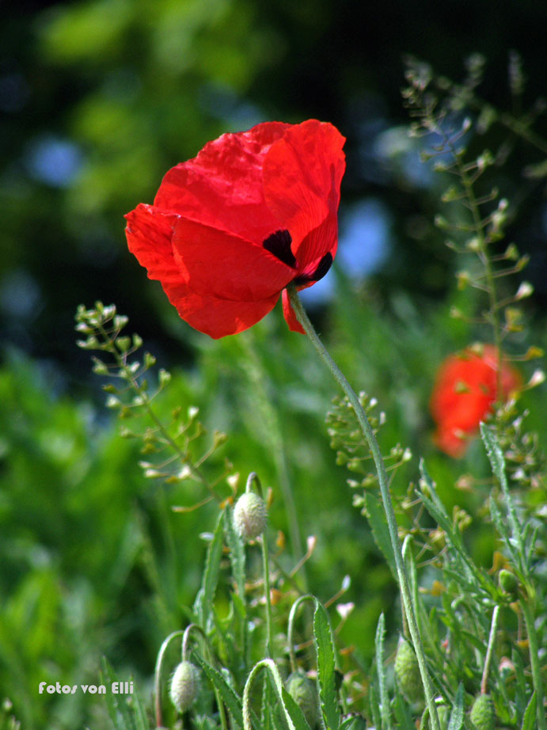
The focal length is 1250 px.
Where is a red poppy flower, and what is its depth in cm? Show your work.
Pixel: (244, 224)
Endpoints: (168, 297), (339, 132)
Span in pixels = sqrt((339 - 168)^2 + (297 - 132)^2) = 238 px
Actual span ≈ 7.0 cm
Depth = focal length * actual span / span in pixels = 1250 * 7.0 / 238 = 36.8 cm
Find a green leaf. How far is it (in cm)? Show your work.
Pixel: (503, 480)
Endpoints: (484, 423), (523, 564)
Span in pixels = sqrt((523 - 484)^2 + (564 - 423)^2) = 146 px
Actual span ≈ 4.5 cm
Depth = focal length * actual span / span in pixels = 1250 * 4.5 / 146 = 38.5 cm
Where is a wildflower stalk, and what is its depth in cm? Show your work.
Pixel: (484, 260)
Endpoints: (441, 132), (500, 401)
Span in pixels = sqrt((500 - 441)^2 + (401 - 132)^2) = 275 px
Actual span ≈ 10.1 cm
Depth = focal length * actual span / span in pixels = 1250 * 10.1 / 275 = 45.9 cm
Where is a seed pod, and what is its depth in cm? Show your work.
Pixel: (408, 672)
Endpoints: (400, 637), (415, 701)
Span in pixels = sqrt((415 - 400)^2 + (701 - 637)^2) = 66 px
Actual span ≈ 2.0 cm
Depth = focal length * actual span / span in pixels = 1250 * 2.0 / 66 = 37.9 cm
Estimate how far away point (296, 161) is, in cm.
35.9
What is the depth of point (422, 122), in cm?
45.4
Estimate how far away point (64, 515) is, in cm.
69.1
